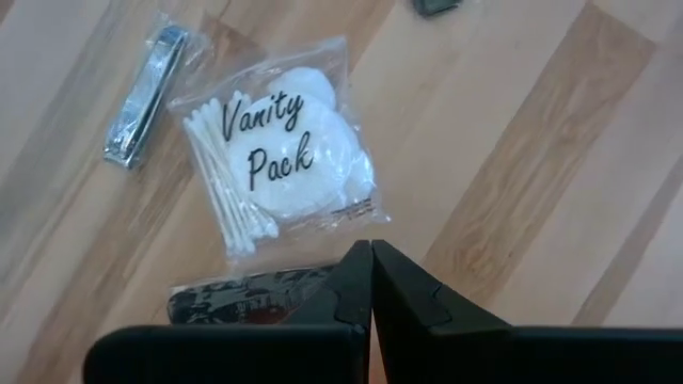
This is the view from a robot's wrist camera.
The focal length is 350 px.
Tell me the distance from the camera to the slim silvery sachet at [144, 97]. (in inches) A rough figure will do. 7 inches
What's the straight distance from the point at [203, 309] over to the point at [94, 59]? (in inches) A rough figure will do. 6 inches
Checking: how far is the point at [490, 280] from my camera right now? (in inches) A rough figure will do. 7 inches
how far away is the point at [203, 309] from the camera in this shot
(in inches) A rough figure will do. 7 inches
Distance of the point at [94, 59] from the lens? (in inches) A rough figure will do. 7 inches
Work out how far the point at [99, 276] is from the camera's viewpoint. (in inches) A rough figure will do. 7 inches
